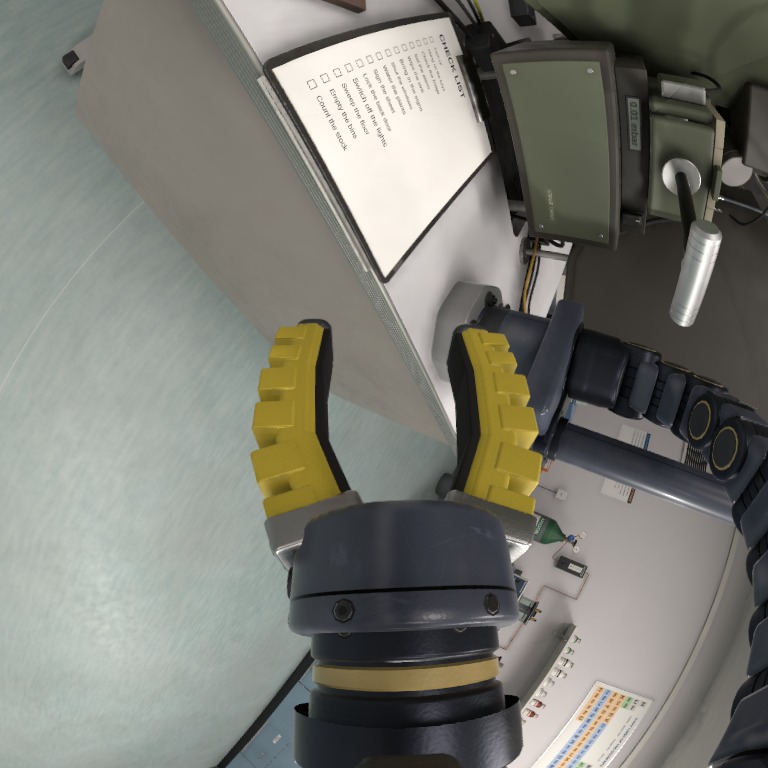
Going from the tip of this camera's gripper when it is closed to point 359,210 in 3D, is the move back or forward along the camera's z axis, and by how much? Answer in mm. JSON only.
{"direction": "forward", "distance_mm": 144}

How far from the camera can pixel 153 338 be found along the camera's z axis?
2.653 ft

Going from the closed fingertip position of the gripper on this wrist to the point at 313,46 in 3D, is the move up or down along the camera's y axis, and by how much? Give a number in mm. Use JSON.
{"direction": "up", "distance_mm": 248}

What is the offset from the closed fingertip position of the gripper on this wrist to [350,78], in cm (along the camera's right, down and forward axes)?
(-3.0, -24.3, 8.3)

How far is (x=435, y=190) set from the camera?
33.7cm

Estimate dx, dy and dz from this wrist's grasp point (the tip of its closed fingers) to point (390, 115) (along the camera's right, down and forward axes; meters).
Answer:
(0.003, -0.240, 0.129)

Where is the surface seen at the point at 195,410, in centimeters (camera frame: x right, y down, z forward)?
(-59.0, 8.3, 97.7)

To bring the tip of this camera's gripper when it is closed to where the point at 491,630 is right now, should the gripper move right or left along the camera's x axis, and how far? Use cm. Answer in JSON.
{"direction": "right", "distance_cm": 1.7}

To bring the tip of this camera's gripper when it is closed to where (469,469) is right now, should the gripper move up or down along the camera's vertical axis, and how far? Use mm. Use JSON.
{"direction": "down", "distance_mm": 27}

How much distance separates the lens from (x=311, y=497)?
0.07 meters

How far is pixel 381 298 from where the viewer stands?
0.38 m

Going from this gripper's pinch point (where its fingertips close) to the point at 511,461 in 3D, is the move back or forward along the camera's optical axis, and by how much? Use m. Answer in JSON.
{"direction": "back", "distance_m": 0.040}

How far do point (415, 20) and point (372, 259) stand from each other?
28.6 cm

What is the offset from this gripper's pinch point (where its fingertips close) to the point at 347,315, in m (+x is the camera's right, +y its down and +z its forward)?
(-0.064, -0.108, 0.444)

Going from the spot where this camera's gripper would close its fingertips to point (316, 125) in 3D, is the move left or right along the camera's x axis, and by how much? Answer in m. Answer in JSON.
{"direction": "left", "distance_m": 0.053}

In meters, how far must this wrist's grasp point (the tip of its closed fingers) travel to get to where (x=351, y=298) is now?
0.41

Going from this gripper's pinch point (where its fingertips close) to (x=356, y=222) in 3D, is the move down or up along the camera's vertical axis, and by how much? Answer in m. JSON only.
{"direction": "up", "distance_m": 0.130}

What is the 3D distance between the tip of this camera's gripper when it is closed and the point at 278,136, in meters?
0.25

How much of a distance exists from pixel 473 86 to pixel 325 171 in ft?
0.93

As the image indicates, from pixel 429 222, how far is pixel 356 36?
0.21m
